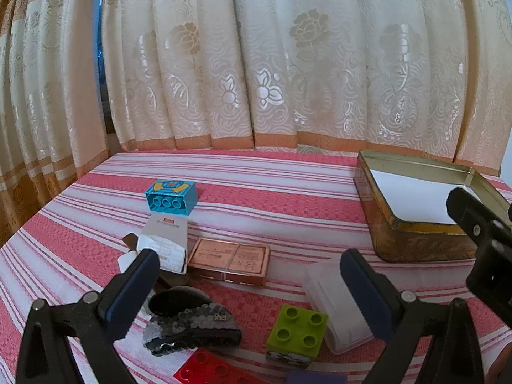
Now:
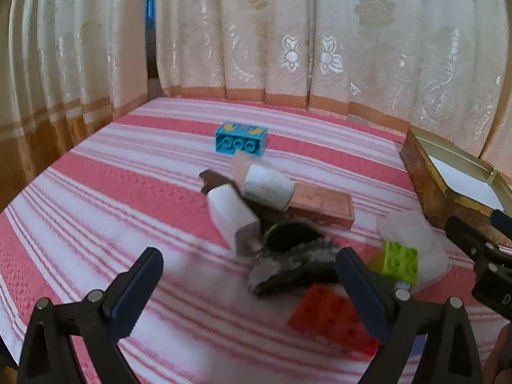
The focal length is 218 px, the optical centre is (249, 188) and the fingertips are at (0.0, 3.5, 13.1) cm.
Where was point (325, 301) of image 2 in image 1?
[206, 366]
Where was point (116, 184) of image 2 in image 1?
[68, 247]
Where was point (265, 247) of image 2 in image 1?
[151, 311]
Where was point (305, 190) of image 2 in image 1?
[215, 248]
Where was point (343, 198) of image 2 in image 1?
[257, 252]
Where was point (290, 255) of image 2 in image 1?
[173, 321]
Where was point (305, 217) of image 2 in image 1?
[211, 277]
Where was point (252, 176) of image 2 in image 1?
[142, 245]
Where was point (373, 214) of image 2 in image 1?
[300, 263]
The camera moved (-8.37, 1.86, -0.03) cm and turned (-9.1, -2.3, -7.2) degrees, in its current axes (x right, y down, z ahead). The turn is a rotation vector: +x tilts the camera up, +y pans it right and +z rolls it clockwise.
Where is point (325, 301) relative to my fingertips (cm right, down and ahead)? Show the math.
Match in image 1: (206, 366)
Lens distortion: too large to triangulate
Estimated depth ~ 11.7 cm
Right of the camera ~ 4.8 cm
Down from the camera ~ 7.1 cm
From the fingertips = (right, down, depth) - fingertips = (4.8, 7.1, 11.7) - (0.0, 3.5, 13.1) = (4.8, 3.6, -1.4) cm
Between the fingers? no
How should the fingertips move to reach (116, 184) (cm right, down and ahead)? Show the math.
Match in image 1: (68, 247)
Lens distortion: too large to triangulate
Estimated depth ~ 23.0 cm
Right of the camera ~ -16.1 cm
Down from the camera ~ -0.5 cm
From the fingertips = (right, down, depth) - fingertips = (-16.1, -0.5, 23.0) - (0.0, 3.5, 13.1) = (-16.1, -4.0, 9.9) cm
Between the fingers? no
